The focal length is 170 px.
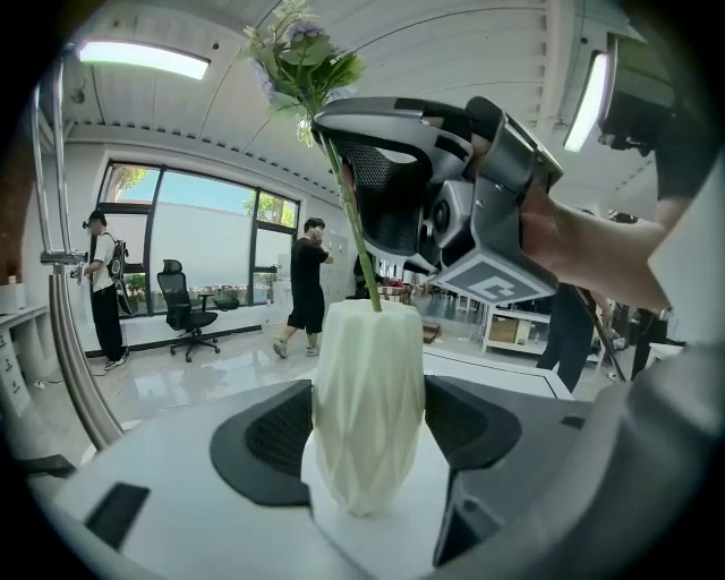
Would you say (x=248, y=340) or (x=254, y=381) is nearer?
(x=254, y=381)

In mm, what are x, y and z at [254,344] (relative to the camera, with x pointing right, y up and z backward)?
(-1493, -719, -2032)

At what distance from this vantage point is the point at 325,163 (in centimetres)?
240.1

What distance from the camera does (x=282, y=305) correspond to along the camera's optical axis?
2569 mm

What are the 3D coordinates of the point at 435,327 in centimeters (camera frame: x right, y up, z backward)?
(128.2, -65.0, -291.9)

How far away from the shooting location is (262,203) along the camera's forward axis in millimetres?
2645

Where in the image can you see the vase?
[368, 397]

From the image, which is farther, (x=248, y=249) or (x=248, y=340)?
(x=248, y=249)

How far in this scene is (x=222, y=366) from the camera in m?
1.416

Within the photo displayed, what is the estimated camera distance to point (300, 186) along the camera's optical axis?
9.411ft

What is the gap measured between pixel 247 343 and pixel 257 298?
1.065 metres

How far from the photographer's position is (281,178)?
99.37 inches

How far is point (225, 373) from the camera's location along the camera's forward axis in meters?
1.319

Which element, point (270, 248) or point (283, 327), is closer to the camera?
point (283, 327)

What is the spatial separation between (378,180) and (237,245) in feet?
10.641

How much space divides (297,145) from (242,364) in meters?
2.924

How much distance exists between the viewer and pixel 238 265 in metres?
2.502

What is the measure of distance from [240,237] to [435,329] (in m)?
3.764
